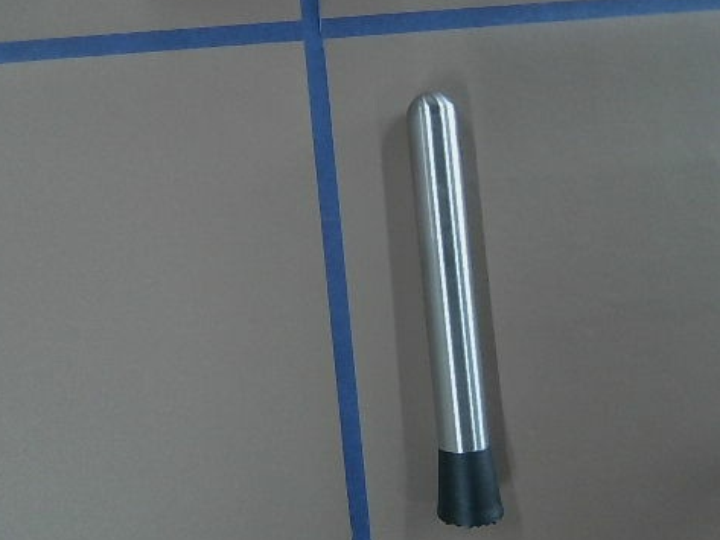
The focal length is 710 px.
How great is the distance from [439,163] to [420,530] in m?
0.185

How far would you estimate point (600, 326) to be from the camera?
0.373m

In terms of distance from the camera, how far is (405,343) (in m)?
0.359

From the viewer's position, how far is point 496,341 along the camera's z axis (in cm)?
36.6

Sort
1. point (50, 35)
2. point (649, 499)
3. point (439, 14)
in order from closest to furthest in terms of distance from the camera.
point (50, 35) → point (439, 14) → point (649, 499)

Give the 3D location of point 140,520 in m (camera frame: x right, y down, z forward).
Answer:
(-0.108, 0.124, 0.345)

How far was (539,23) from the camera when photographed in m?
0.360

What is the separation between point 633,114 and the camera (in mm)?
369

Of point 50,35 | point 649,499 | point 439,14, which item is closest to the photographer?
point 50,35

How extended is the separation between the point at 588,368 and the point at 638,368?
0.027m

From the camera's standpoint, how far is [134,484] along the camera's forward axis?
1.128 feet

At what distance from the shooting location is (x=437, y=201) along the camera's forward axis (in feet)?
1.129

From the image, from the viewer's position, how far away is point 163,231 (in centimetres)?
34.0

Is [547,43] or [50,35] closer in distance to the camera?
[50,35]

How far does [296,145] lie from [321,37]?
0.054m

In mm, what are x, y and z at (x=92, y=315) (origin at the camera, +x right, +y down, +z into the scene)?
(-130, 22, 337)

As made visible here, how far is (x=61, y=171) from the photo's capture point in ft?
1.090

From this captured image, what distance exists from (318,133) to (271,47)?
0.155 feet

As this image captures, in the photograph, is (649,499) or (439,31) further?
(649,499)

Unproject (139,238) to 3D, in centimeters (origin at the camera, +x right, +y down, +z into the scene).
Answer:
(-10.7, -1.6, 33.9)

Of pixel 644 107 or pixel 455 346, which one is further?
pixel 644 107

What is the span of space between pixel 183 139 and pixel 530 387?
21.5 cm

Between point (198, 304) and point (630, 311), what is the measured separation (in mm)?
221
